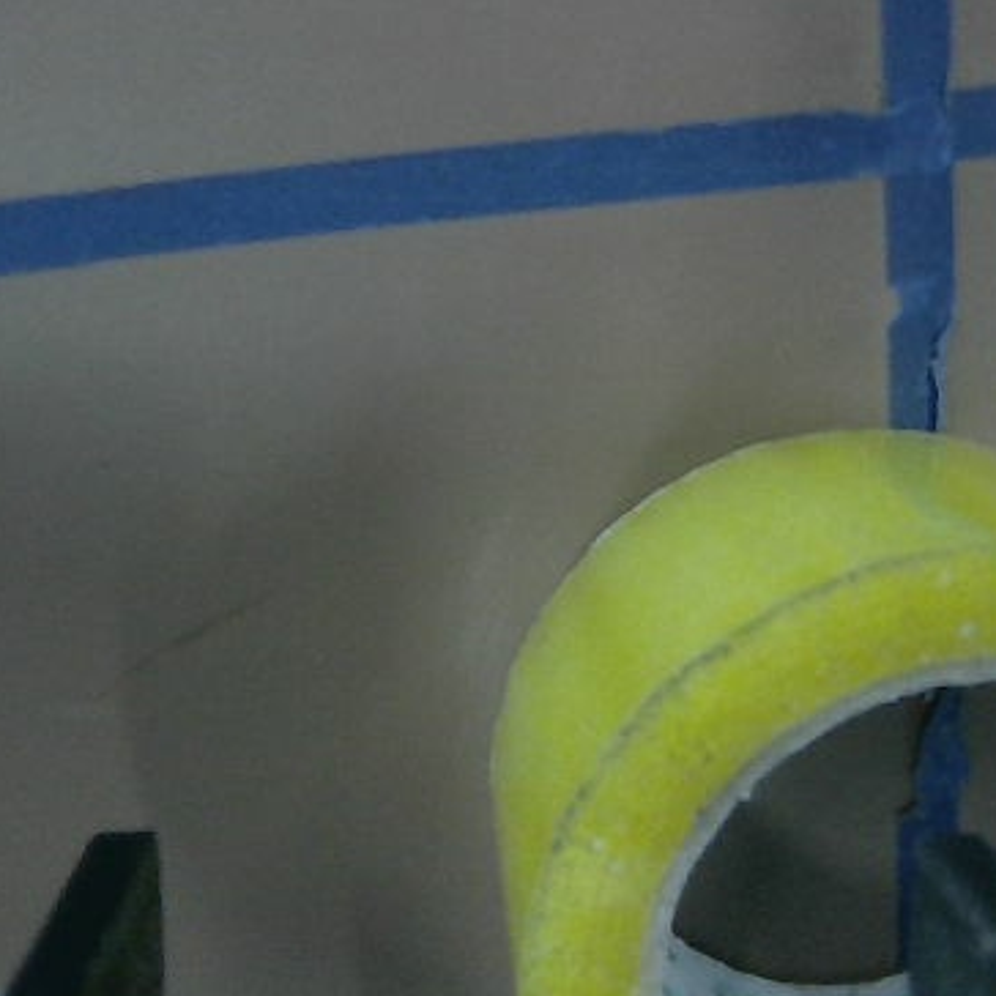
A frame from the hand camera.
distance gripper fingertips→the tape at column 819, row 578?
A. 1.1 cm B. 2.4 cm C. 5.2 cm
Answer:
C
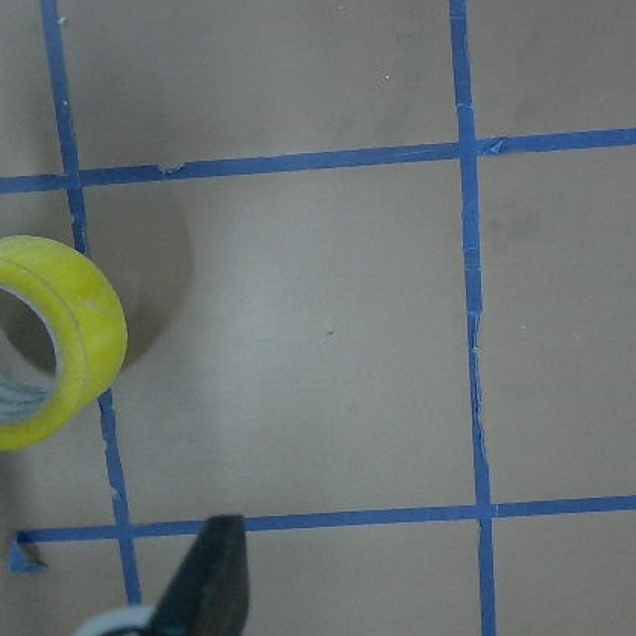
distance gripper fingertips→the yellow tape roll?
A. 34.7 cm B. 20.6 cm C. 12.3 cm D. 58.4 cm
Answer:
A
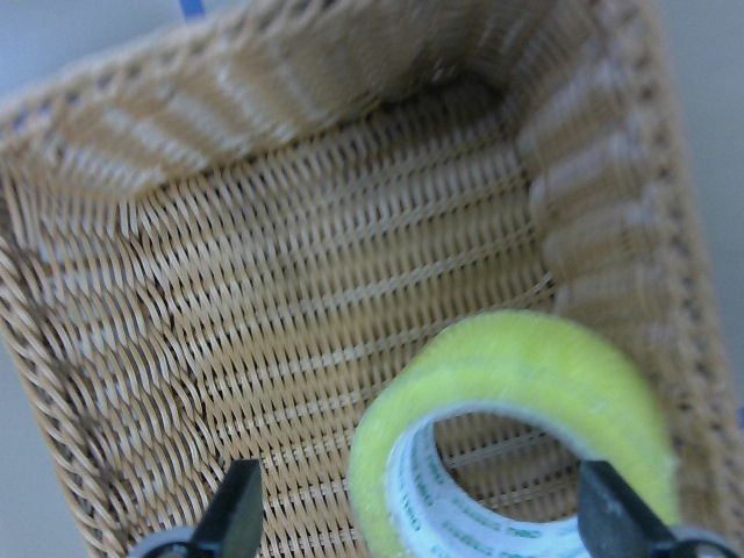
distance gripper fingertips→the basket weave?
A. 14.7 cm B. 6.3 cm C. 9.7 cm
Answer:
A
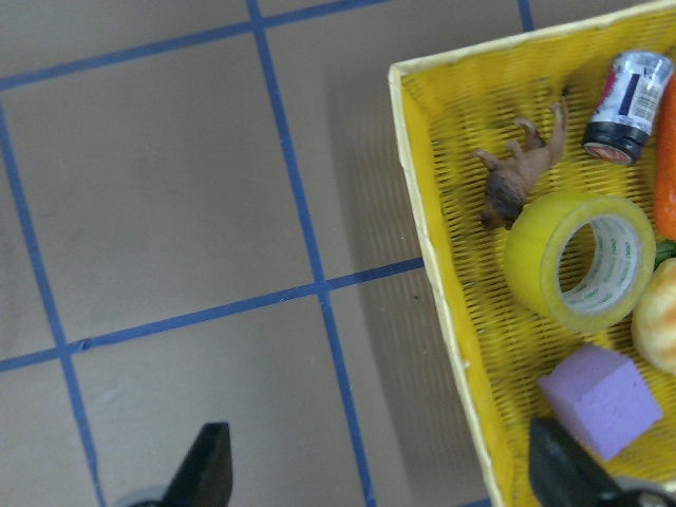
distance gripper fingertips→the yellow tape roll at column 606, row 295?
A. 33.3 cm B. 310.1 cm C. 147.5 cm D. 70.1 cm
Answer:
A
